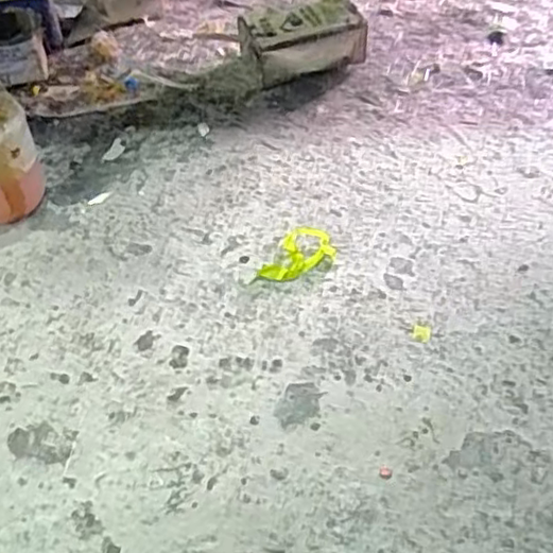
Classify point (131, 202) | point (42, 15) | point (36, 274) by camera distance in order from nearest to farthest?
1. point (36, 274)
2. point (131, 202)
3. point (42, 15)

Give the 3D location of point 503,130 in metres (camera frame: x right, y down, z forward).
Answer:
(0.436, -0.283, 1.332)

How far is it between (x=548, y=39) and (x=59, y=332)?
47.74 inches

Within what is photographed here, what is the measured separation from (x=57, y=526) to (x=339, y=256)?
0.567m

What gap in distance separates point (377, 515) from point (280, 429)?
0.521 feet

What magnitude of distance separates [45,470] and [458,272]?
2.184ft

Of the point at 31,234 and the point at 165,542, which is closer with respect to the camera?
the point at 165,542

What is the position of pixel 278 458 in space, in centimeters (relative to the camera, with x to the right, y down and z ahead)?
(0.2, 23.0, 89.4)

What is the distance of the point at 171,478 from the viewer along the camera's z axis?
87.5 centimetres

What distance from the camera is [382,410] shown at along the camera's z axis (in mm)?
942

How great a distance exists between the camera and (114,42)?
4.950 feet

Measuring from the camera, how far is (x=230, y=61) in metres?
1.474

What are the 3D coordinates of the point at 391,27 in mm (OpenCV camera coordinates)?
(264, -576, 1572)

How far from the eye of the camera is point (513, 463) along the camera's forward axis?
889mm

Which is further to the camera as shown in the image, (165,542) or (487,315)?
(487,315)

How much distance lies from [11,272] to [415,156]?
74.4 centimetres

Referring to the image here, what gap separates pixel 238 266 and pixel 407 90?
58.2 cm

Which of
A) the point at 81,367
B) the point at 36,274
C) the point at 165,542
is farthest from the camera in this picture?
the point at 36,274

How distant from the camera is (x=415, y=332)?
101.7 cm

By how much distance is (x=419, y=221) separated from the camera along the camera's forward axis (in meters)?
1.172

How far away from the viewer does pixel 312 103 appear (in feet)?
4.553

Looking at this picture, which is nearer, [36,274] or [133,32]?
[36,274]

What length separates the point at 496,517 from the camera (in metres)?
0.847
